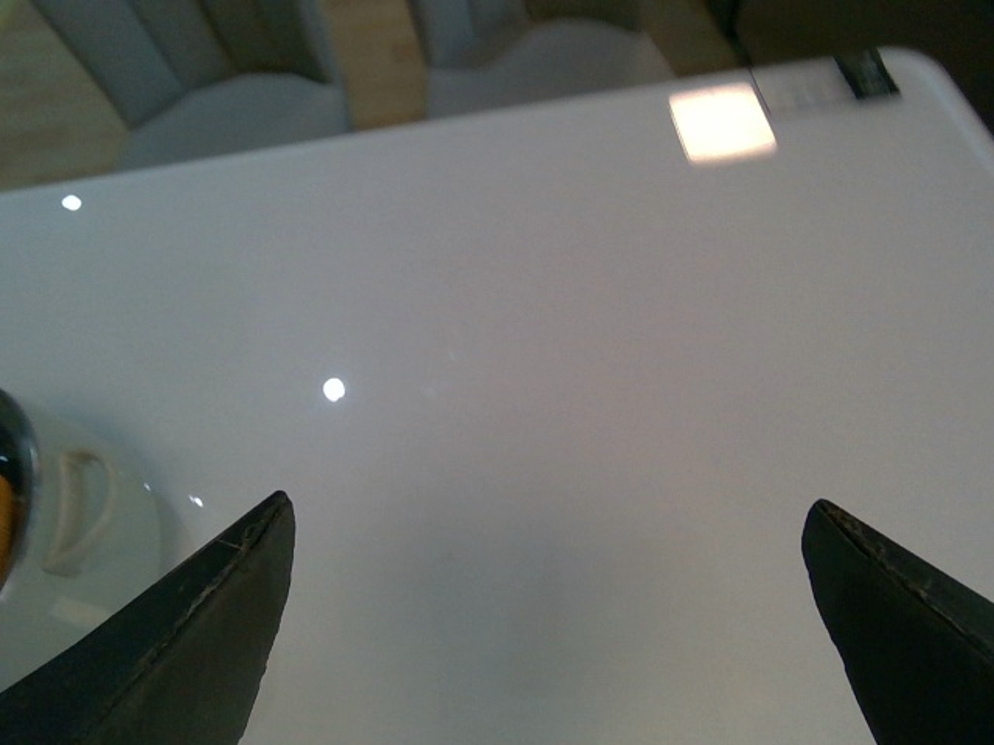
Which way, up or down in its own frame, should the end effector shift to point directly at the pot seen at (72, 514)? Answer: It's down.
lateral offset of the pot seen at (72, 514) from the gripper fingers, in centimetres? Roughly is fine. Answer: About 25 centimetres left, I think.
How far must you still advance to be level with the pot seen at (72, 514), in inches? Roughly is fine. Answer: 8 inches forward.
